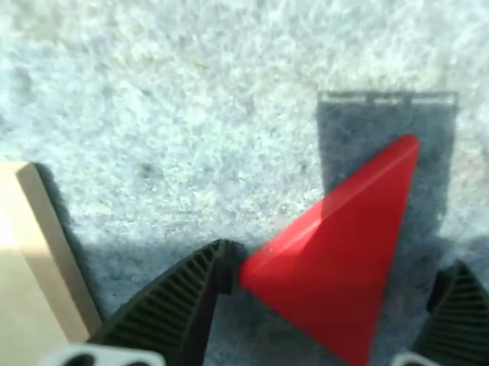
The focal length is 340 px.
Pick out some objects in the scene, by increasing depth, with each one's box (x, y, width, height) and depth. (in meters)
1. red triangular block: [240, 135, 179, 231], 0.109 m
2. light wooden block: [0, 162, 101, 204], 0.128 m

